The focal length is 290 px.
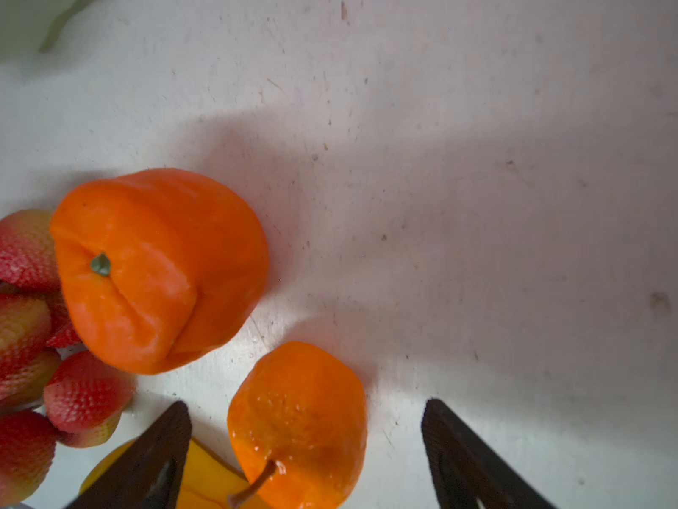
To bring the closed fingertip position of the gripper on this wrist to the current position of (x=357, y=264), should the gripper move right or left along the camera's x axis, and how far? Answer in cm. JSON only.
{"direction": "right", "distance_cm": 2.1}

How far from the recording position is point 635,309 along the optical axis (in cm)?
11.4

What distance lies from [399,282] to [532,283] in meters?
0.048

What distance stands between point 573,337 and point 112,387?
20.2 cm

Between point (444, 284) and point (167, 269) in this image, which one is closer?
point (167, 269)

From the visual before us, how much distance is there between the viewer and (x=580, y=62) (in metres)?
0.108

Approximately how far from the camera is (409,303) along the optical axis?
0.129 m

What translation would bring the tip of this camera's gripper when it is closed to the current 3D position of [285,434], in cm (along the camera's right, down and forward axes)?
(-0.7, 1.2, 0.9)

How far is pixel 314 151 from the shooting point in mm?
127

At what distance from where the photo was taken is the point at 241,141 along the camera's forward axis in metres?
0.132

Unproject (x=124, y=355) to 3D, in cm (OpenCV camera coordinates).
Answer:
(-6.9, 3.0, 8.4)

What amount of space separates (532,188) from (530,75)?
1.46 inches

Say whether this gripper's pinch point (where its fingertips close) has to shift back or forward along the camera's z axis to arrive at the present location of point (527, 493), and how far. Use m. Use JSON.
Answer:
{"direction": "back", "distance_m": 0.030}

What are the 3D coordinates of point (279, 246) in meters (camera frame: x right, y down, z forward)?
(-0.030, -0.004, 0.136)

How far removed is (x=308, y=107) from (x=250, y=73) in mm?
32

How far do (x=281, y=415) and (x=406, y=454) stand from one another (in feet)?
0.226

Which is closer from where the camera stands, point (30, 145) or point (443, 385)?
point (443, 385)

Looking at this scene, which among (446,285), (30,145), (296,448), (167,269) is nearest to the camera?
(167,269)

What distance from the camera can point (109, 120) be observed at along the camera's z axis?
0.472ft

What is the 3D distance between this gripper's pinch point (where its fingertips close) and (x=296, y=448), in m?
0.018

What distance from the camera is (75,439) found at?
13.9cm

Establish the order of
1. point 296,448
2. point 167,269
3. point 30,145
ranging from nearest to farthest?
point 167,269 < point 296,448 < point 30,145

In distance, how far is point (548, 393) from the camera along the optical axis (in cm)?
12.3

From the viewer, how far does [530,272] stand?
0.118 meters

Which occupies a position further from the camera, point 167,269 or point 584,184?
point 584,184

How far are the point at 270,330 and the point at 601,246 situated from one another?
0.449 feet

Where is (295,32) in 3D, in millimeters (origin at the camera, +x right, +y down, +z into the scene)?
(-19, -90, 122)
